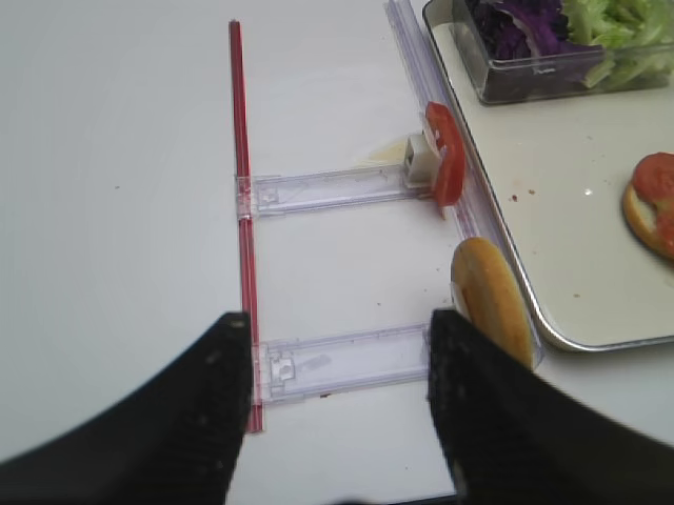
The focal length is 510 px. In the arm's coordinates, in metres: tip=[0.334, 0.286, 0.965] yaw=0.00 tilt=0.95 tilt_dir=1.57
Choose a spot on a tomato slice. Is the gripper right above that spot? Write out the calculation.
Tomato slice: at (448, 188)
Going straight down, the gripper lands at: (339, 477)
Error right in the picture: about 0.077 m
Error up in the picture: about 0.174 m
Picture right, in the arm's axes = (cos(yaw), sin(yaw)) = (cos(0.00), sin(0.00)) = (1.000, 0.000)
Picture up, in the arm's axes = (-sin(yaw), cos(yaw)) = (0.000, 1.000)
Move = error right * picture right + error up * picture up = 0.077 * (1.000, 0.000) + 0.174 * (0.000, 1.000) = (0.077, 0.174) m
Goal = tip + move = (0.334, 0.286) + (0.077, 0.174) = (0.411, 0.460) m
Length of the move = sqrt(0.077^2 + 0.174^2) = 0.190 m
Lined up (within 0.02 m)? 0.190 >= 0.02, so no
